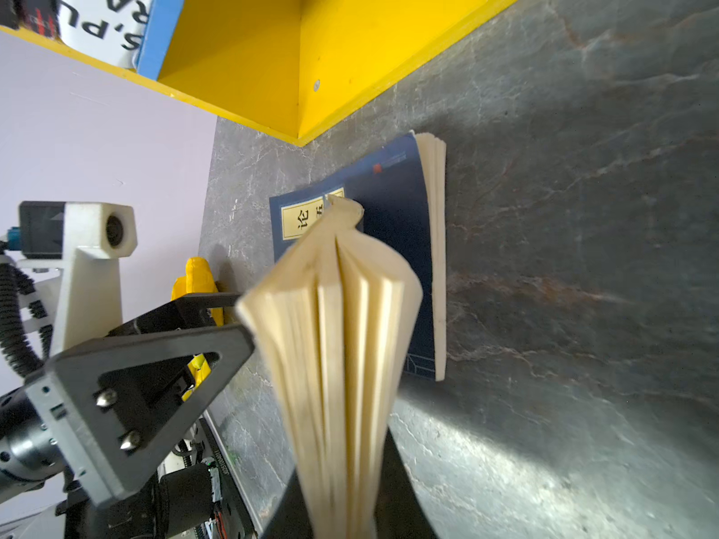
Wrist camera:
Q1. Between pixel <132, 121> and pixel <475, 109>, which is nearer the lens?
A1. pixel <475, 109>

Q2. Between pixel <161, 116> and pixel <352, 194>, which is nearer the lens?
A2. pixel <352, 194>

Q3. Between pixel <579, 369> and pixel <420, 213>, which is nearer the lens?
A3. pixel <579, 369>

Q4. Depth of pixel <609, 178> from the viewer?
A4. 12.7 centimetres

